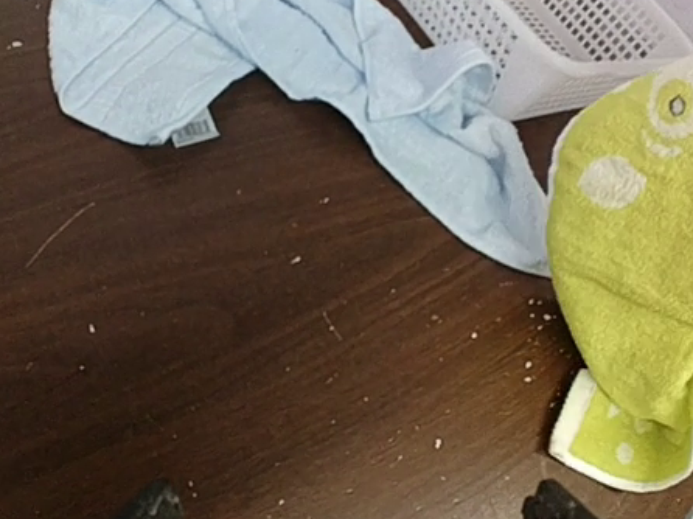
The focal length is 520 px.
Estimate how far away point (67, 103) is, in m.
0.30
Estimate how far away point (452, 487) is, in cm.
25.9
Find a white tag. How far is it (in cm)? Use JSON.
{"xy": [199, 131], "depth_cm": 32.7}
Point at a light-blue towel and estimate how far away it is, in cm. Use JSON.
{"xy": [160, 16], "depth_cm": 36.1}
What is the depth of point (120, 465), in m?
0.22
